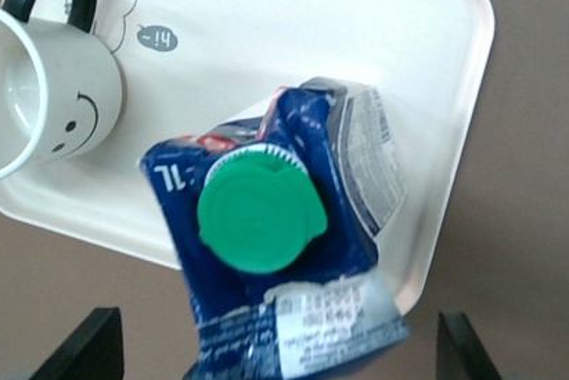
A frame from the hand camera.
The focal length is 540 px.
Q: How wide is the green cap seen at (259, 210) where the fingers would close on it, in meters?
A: roughly 0.033m
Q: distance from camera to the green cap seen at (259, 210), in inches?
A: Close to 5.5in.
